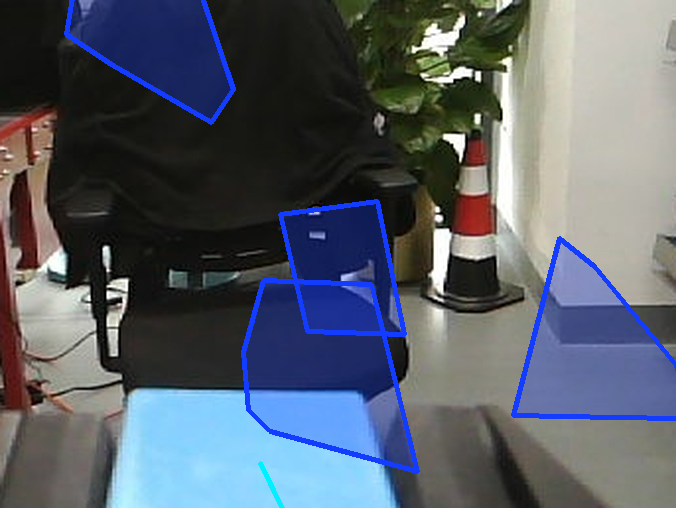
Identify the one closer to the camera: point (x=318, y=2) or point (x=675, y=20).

Point (x=318, y=2).

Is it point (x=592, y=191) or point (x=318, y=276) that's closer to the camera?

Point (x=318, y=276).

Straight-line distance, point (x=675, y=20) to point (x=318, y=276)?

109 cm.

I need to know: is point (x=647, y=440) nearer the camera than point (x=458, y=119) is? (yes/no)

Yes.

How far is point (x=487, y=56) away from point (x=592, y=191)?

58 cm.

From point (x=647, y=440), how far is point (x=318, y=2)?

117 cm.

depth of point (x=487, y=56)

288 cm.

